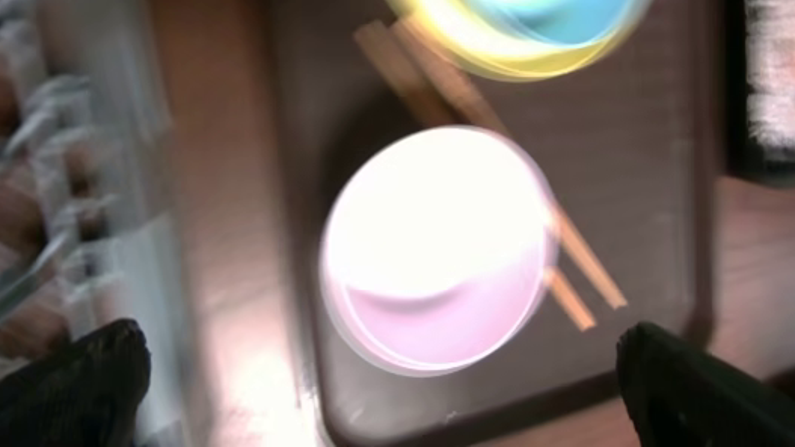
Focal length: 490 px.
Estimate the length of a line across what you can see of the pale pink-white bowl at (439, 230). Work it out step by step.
Actual size ≈ 12.2 cm
Opposite edges: (438, 129), (438, 373)
Apparent size = 373 − 129 = 244 px
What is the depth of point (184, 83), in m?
0.24
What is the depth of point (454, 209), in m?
0.28
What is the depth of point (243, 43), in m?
0.25
